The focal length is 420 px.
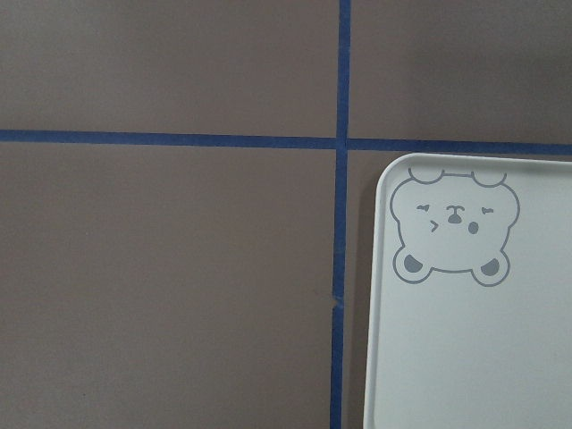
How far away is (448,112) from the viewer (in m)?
0.36

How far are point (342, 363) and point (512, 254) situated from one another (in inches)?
6.86

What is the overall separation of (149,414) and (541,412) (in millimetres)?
339

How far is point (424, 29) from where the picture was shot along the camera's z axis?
354mm

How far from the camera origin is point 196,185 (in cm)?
35.1

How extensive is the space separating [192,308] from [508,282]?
0.27 m

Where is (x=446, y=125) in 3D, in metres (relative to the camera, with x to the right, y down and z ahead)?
(0.137, -0.078, 0.356)

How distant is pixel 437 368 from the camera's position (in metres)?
0.36

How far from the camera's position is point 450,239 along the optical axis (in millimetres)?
357

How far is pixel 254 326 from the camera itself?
355 millimetres

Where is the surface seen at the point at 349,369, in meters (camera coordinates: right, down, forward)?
(0.055, 0.131, 0.358)

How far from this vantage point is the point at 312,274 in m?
0.35

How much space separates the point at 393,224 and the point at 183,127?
0.20m

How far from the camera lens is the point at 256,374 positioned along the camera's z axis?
14.01 inches

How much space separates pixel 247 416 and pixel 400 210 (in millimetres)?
220

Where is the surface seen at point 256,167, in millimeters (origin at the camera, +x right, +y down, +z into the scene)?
(-25, -42, 353)

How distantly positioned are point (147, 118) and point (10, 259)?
0.542 ft

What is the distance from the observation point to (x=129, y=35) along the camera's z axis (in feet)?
1.14
